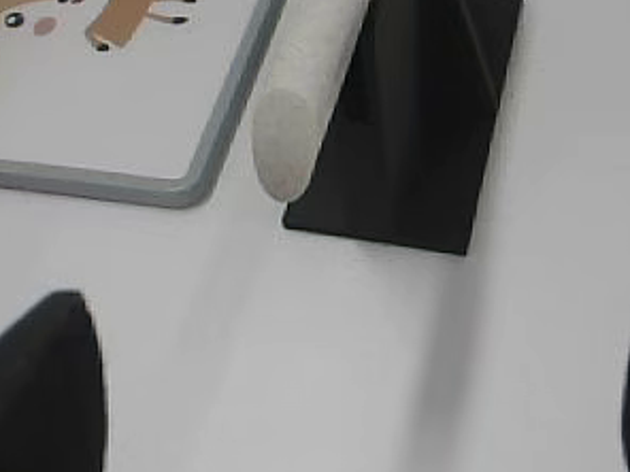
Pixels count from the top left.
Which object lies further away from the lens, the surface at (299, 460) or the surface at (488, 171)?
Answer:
the surface at (488, 171)
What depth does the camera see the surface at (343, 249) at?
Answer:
418 mm
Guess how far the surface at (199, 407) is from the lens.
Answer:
386 mm
